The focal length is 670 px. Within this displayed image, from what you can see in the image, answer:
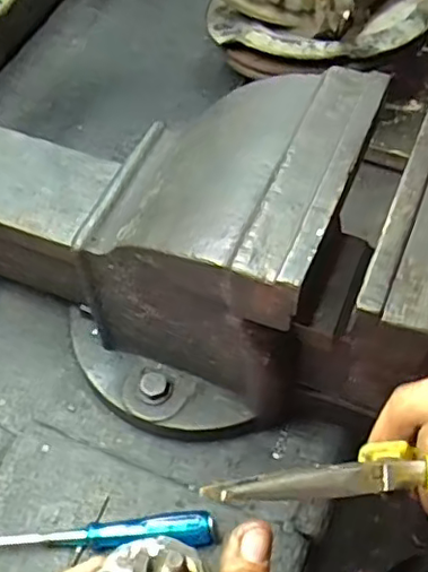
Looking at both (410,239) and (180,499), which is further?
(180,499)

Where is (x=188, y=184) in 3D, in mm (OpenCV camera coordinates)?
(-18, -69, 463)

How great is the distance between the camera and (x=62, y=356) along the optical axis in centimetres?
66.5

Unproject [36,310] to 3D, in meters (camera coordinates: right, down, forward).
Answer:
(-0.186, 0.026, 0.701)

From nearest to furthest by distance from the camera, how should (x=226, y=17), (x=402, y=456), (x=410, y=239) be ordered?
(x=402, y=456) → (x=410, y=239) → (x=226, y=17)

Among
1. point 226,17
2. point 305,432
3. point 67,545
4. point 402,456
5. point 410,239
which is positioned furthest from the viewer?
point 226,17

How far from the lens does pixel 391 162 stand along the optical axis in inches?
31.78

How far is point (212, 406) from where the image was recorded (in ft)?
1.97

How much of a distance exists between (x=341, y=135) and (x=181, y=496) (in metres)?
0.34

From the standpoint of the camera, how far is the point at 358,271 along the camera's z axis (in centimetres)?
52.9

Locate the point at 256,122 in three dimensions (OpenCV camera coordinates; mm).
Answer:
(31, -118, 491)

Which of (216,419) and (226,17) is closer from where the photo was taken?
(216,419)

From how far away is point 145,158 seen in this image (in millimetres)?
555

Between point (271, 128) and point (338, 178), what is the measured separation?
79 millimetres

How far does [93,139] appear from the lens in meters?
0.86

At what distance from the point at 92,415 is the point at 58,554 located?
0.13 metres

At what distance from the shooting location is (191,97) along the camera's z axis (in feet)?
2.88

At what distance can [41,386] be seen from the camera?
2.143 ft

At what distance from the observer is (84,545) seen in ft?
1.81

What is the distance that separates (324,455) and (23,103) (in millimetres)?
617

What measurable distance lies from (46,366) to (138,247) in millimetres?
263

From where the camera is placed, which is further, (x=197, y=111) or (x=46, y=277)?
(x=197, y=111)

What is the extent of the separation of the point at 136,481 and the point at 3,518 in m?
0.12
